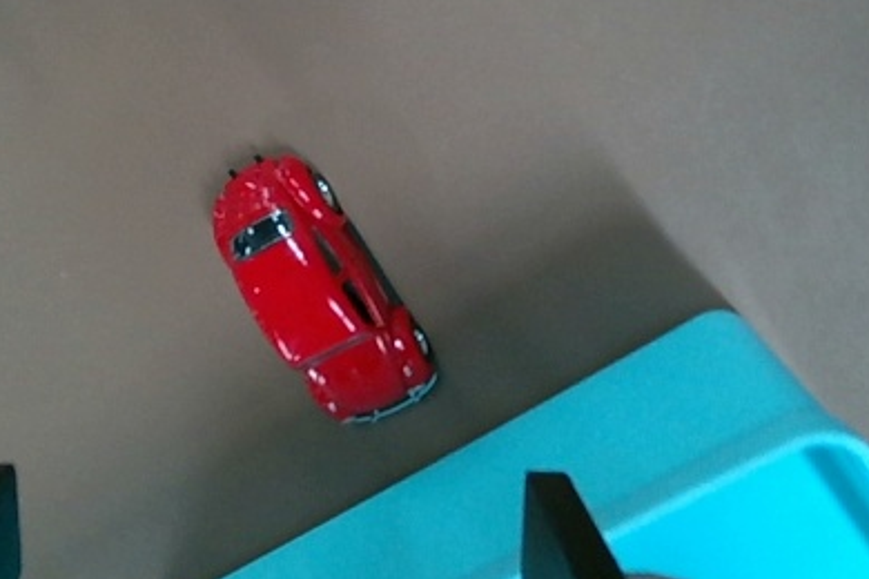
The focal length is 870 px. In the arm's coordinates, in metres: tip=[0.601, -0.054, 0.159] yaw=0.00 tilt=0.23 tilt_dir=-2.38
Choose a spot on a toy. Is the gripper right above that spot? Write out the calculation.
Toy: at (317, 292)
Where the gripper would land: (371, 225)
Offset right in the picture ≈ -0.017 m
Offset up in the picture ≈ -0.021 m
Picture right, in the arm's axes = (cos(yaw), sin(yaw)) = (cos(0.00), sin(0.00)) = (1.000, 0.000)
Picture up, in the arm's axes = (-sin(yaw), cos(yaw)) = (0.000, 1.000)
Move = offset right * picture right + offset up * picture up = -0.017 * (1.000, 0.000) + (-0.021) * (0.000, 1.000) = (-0.017, -0.021) m
Goal = tip + move = (0.601, -0.054) + (-0.017, -0.021) = (0.584, -0.075) m
Distance to move = sqrt((-0.017)^2 + (-0.021)^2) = 0.027 m
Lined up (within 0.02 m)? 0.027 >= 0.02, so no
